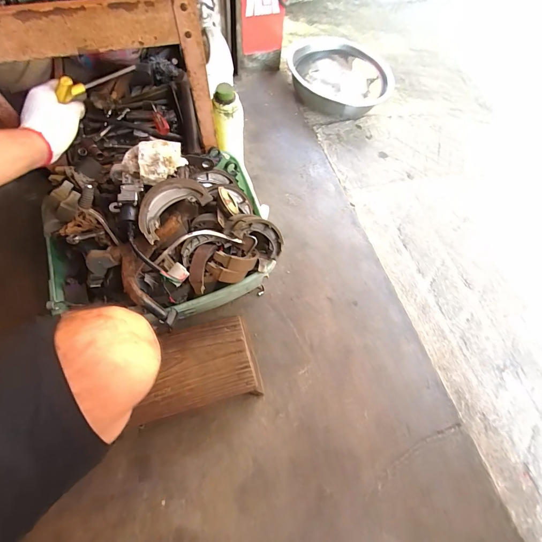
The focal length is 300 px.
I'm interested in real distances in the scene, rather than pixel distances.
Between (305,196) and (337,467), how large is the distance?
26.61 inches

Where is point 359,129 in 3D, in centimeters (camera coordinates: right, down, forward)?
(30.0, -48.0, 101.1)

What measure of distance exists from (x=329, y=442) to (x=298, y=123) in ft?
3.02

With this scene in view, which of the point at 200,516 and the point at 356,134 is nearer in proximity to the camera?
the point at 200,516

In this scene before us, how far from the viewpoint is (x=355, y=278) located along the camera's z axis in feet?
2.54

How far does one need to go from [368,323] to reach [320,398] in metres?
0.21

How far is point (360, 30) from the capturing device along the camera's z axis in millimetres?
1380

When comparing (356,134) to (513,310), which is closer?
(513,310)

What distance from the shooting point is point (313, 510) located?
1.929 ft

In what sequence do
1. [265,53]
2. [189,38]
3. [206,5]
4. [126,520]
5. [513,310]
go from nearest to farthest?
[189,38]
[126,520]
[206,5]
[513,310]
[265,53]

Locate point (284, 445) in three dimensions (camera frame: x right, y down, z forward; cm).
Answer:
(2.9, 37.0, 63.1)

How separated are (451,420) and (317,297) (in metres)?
0.40

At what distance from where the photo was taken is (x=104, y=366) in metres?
0.28

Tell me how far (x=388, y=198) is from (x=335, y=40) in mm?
623

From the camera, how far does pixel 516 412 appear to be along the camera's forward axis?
27.98 inches

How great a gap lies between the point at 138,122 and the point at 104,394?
68.1 centimetres

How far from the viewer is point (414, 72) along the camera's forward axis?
131.7 cm

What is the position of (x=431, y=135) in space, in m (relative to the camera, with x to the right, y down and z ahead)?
(0.584, -0.491, 1.083)

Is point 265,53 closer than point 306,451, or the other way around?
point 306,451

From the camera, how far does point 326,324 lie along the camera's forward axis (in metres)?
0.73

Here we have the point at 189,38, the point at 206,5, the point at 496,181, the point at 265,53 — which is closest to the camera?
the point at 189,38

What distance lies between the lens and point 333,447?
630mm

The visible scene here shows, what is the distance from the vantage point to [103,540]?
0.57 meters
